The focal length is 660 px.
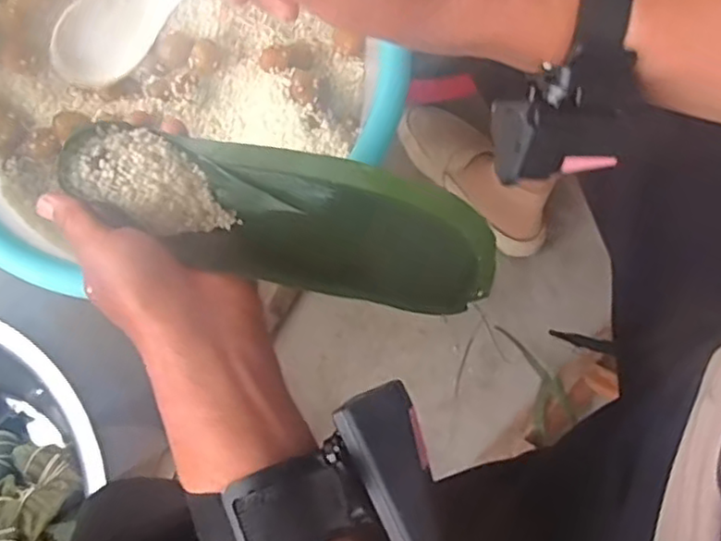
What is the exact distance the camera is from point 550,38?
0.950ft

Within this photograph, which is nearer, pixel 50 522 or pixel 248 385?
pixel 248 385

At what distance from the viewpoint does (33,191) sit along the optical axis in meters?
0.505

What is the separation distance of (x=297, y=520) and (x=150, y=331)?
101mm

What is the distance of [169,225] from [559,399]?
544 mm

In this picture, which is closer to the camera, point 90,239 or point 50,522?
point 90,239

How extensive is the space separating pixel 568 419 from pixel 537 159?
512 mm

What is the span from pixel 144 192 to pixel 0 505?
19.91 inches

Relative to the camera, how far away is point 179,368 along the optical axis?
278 millimetres

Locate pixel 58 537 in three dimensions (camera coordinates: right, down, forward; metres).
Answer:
(-0.320, 0.282, 0.691)

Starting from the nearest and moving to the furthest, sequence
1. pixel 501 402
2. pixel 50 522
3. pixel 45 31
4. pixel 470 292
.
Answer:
1. pixel 470 292
2. pixel 45 31
3. pixel 50 522
4. pixel 501 402

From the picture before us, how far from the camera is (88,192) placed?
327 millimetres

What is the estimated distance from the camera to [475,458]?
30.01 inches

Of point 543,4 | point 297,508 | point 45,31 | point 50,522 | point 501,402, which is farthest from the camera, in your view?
point 501,402

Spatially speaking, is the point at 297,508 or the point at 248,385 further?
the point at 248,385

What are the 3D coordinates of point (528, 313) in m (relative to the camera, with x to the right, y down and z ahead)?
(0.203, 0.052, 0.811)

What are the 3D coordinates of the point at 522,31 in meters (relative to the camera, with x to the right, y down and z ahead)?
(0.071, -0.104, 0.288)

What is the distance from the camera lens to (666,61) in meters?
0.287

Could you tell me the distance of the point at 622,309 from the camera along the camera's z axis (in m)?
0.434

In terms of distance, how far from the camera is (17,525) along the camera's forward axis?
0.668m

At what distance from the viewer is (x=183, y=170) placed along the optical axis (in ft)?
1.134

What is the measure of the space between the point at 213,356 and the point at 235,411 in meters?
0.026
